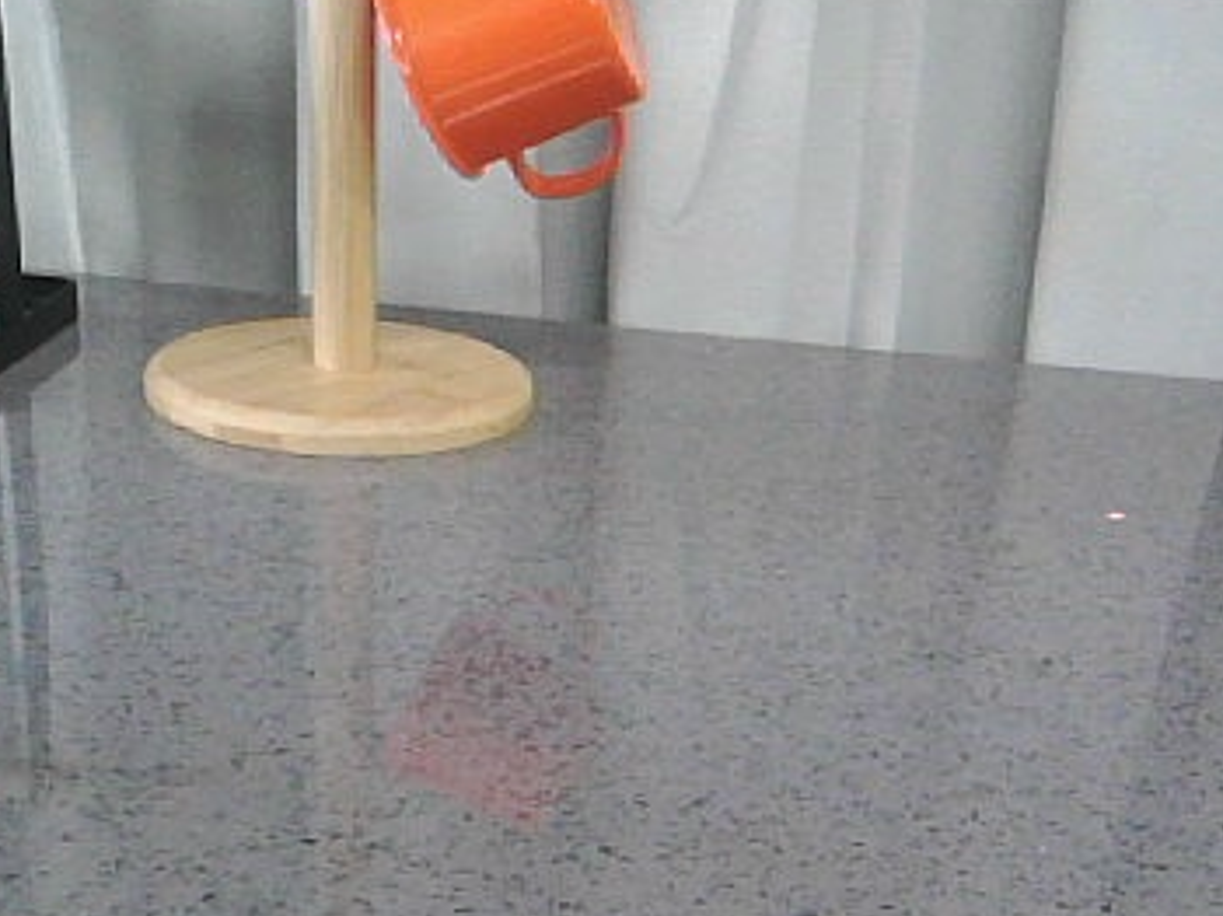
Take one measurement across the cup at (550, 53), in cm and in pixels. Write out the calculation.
True span ~ 7.2 cm
Opposite edges: (413, 98), (629, 28)
Span in pixels = sqrt((629 - 413)**2 + (98 - 28)**2) = 227 px
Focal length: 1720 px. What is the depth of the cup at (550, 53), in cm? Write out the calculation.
Depth = focal length * true span / span in pixels = 1720 * 7.2 / 227 = 54.6 cm
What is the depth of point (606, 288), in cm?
74.8
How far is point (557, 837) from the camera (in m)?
0.358
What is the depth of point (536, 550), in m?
0.500
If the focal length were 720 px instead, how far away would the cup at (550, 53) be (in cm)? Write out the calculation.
Depth = focal length * true span / span in pixels = 720 * 7.2 / 227 = 22.8 cm
